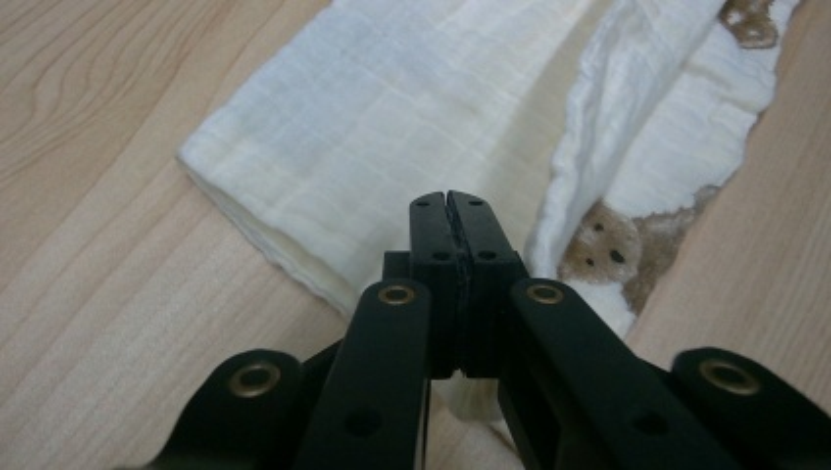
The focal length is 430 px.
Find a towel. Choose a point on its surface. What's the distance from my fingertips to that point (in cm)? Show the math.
Where the fingertips would meet: pixel (453, 242), depth ≈ 11.2 cm
Towel: pixel (569, 108), depth ≈ 14.8 cm
Forward = object depth − fingertip depth = 14.8 − 11.2 = 3.6 cm
Right of the fingertips ≈ 4.4 cm
Down from the fingertips ≈ -4.6 cm
Distance = √(forward² + right² + down²) = √(3.6² + 4.4² + (-4.6)²) = 7.3 cm
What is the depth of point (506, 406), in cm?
8.0
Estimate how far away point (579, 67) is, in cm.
15.4
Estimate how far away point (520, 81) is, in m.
0.155
